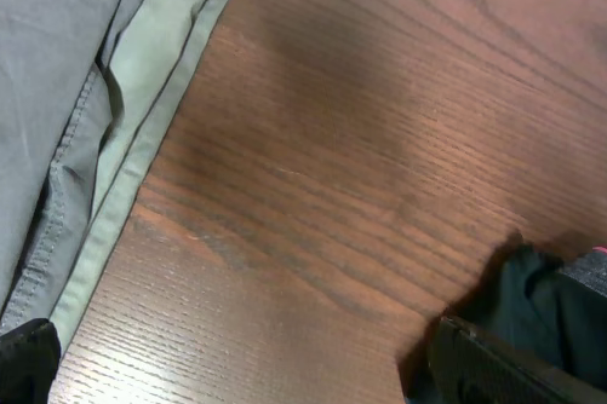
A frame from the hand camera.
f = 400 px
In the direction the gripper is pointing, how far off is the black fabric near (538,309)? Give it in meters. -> 0.122 m or so.
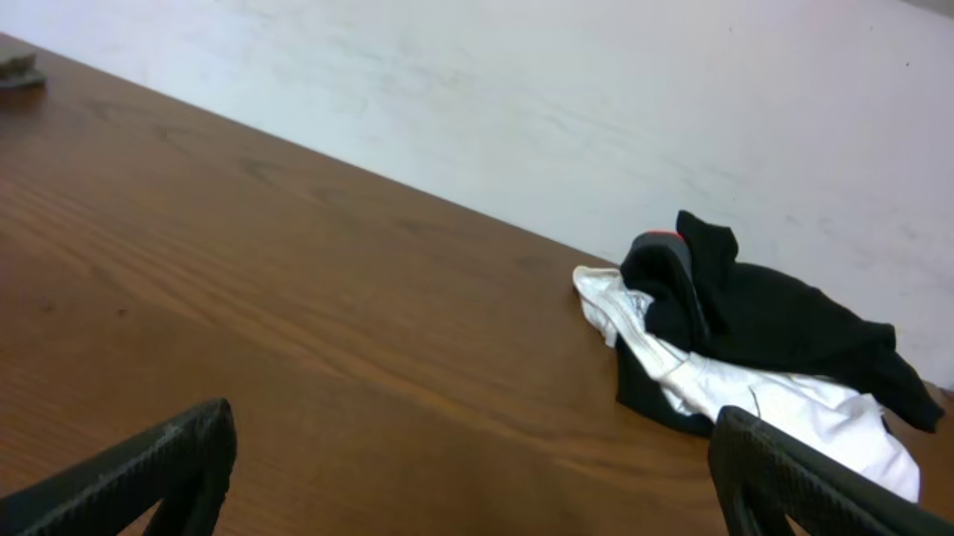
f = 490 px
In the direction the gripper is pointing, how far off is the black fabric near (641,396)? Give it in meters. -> 0.238 m or so.
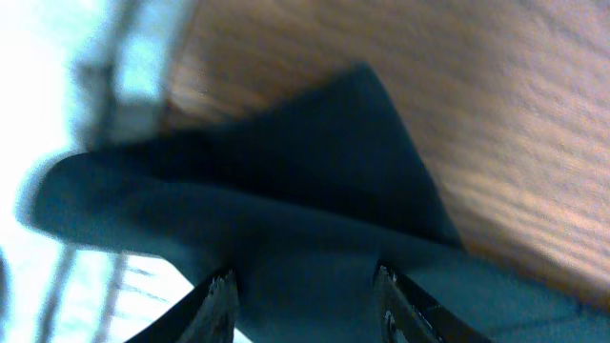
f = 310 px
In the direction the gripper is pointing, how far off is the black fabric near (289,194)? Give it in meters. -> 0.019 m or so.
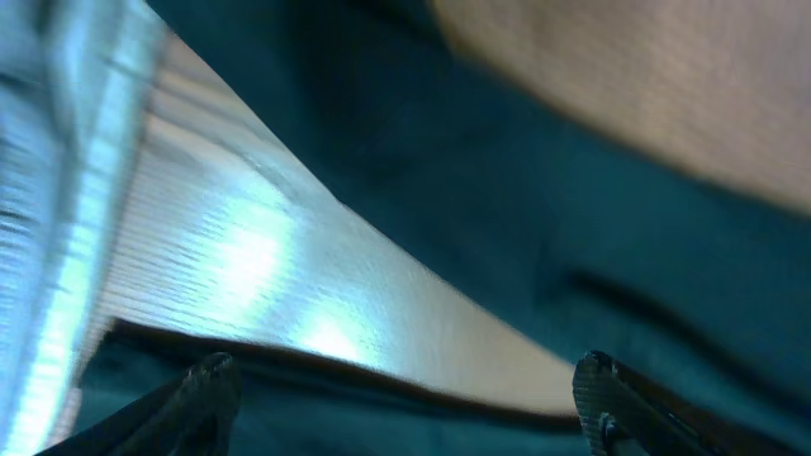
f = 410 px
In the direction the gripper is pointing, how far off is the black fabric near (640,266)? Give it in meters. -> 0.126 m or so.
